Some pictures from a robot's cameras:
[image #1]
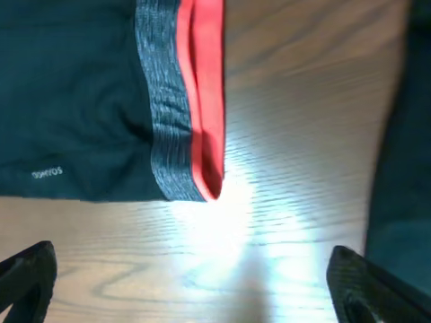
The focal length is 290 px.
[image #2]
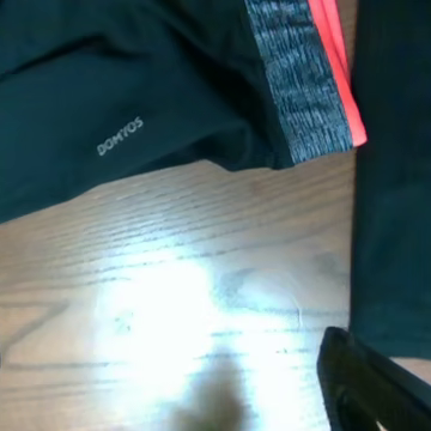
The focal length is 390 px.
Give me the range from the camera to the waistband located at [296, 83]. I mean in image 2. 9.9 inches
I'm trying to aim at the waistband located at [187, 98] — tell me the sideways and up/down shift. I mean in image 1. left: 0.2 inches and up: 0.6 inches
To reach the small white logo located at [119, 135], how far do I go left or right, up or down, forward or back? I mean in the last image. left: 1.2 inches, up: 0.2 inches and forward: 8.3 inches
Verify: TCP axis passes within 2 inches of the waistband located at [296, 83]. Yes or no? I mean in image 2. no
